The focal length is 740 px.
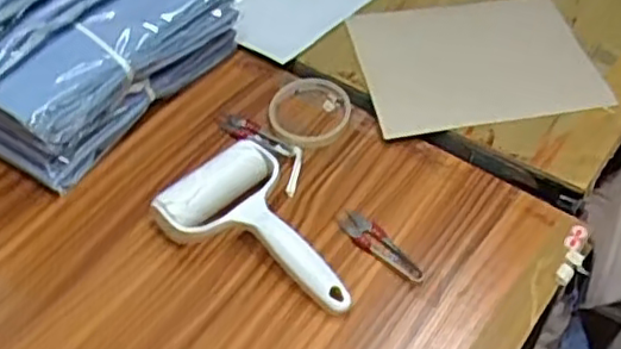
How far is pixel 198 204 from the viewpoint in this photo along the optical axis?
662mm

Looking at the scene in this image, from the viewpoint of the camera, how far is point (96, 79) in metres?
0.693

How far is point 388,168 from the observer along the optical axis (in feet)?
2.388

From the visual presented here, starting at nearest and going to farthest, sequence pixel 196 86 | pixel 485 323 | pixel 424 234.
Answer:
pixel 485 323
pixel 424 234
pixel 196 86

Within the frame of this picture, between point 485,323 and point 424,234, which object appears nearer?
point 485,323

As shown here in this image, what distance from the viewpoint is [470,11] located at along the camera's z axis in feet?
2.871

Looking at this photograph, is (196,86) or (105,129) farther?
(196,86)

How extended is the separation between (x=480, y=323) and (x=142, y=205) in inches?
12.95

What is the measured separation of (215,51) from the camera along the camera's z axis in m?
0.817

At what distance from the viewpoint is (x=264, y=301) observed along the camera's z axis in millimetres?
636

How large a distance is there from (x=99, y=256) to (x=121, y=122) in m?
0.140

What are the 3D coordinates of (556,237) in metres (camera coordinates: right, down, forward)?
(0.230, 0.059, 0.669)

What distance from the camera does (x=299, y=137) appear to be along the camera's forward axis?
2.445 feet

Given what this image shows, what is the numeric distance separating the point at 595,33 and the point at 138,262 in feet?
1.867

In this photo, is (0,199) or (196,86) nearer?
(0,199)

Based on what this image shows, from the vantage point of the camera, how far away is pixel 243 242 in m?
0.664

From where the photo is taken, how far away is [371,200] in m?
0.699

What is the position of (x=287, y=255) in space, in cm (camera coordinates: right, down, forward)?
(-1.8, 6.9, 62.2)

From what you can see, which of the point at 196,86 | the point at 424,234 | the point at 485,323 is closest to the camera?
the point at 485,323

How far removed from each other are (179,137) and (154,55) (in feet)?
0.282

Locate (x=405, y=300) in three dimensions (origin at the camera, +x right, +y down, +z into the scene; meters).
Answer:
(0.083, 0.110, 0.630)

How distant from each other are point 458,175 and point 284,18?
402mm

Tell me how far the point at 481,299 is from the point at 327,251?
144 millimetres
